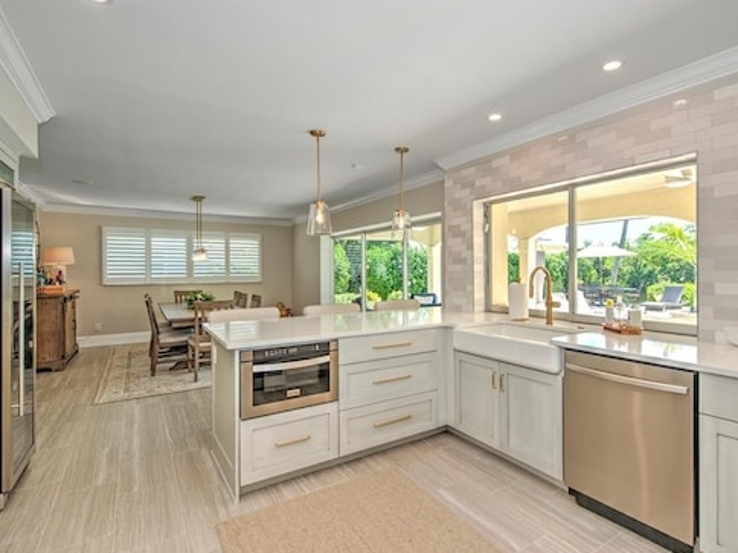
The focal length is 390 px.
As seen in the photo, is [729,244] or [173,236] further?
[173,236]

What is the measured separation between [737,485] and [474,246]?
2622 mm

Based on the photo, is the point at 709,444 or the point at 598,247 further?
the point at 598,247

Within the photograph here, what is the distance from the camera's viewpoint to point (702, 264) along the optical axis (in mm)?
2208

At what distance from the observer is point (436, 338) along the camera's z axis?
123 inches

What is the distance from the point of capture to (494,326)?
332 centimetres

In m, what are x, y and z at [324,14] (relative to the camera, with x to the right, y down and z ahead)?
(-0.20, -1.22, 1.78)

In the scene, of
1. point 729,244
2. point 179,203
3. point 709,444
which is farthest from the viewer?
point 179,203

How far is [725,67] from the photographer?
2000 millimetres

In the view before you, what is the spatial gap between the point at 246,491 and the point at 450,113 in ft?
9.60

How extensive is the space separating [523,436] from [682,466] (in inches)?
35.4

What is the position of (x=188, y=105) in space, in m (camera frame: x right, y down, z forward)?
(-1.30, -1.25, 2.86)

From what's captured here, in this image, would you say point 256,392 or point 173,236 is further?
point 173,236

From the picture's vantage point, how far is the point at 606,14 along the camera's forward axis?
172 centimetres

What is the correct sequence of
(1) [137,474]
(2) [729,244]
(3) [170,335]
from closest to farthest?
1. (2) [729,244]
2. (1) [137,474]
3. (3) [170,335]

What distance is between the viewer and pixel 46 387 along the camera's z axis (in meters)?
4.76

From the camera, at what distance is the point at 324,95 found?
2656mm

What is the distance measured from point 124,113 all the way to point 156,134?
0.48 meters

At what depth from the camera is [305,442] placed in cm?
257

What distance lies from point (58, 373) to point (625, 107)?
6901mm

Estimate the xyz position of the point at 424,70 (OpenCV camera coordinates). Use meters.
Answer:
(0.34, -1.25, 2.30)

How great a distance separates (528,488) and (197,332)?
12.8 feet

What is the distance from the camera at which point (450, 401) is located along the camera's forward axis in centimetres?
314
